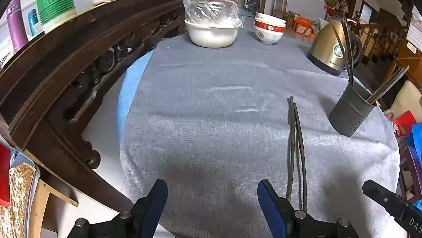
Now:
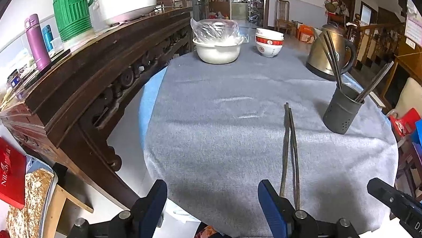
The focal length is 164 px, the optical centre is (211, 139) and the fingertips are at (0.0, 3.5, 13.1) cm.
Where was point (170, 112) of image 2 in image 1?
[153, 102]
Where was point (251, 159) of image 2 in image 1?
[251, 166]
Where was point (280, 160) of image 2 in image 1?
[284, 167]
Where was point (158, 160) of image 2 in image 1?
[135, 165]
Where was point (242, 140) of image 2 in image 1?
[239, 140]
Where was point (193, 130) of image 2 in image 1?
[180, 126]
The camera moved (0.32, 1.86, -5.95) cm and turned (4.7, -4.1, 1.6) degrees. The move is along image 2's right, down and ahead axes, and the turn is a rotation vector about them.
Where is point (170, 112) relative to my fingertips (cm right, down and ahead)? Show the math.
In image 1: (153, 102)
Lens distortion: small
With the camera's turn undone = (153, 102) rotated by (-4.7, 4.1, -1.6) degrees = (166, 118)
Parallax in y = 118 - 112 = 6 px, too small to triangulate
Estimated depth ≈ 36.0 cm
Right of the camera ≈ -9.2 cm
Down from the camera ≈ -6.3 cm
From the fingertips = (right, down, depth) - fingertips = (-9.2, -6.3, 36.0) - (0.0, 3.5, 13.1) = (-9.2, -9.8, 22.9) cm
Between the fingers? no
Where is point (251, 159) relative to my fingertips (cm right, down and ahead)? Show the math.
In image 1: (251, 166)
Lens distortion: small
With the camera's turn undone = (251, 166) rotated by (-4.7, 4.1, -1.6) degrees = (265, 179)
Parallax in y = 179 - 159 = 20 px
Pixels from centre = 179 - 139 = 40 px
Depth = (focal length × move down - pixels from centre × move ahead) / parallax = (164 × 1.86 - 40 × (-5.95)) / 20 = (305.04 - (-238)) / 20 = 543.04 / 20 = 27.2 cm
Right of the camera ≈ 6.8 cm
Down from the camera ≈ 3.4 cm
From the fingertips = (right, down, depth) - fingertips = (6.8, 3.4, 27.2) - (0.0, 3.5, 13.1) = (6.8, -0.1, 14.1) cm
Between the fingers? no
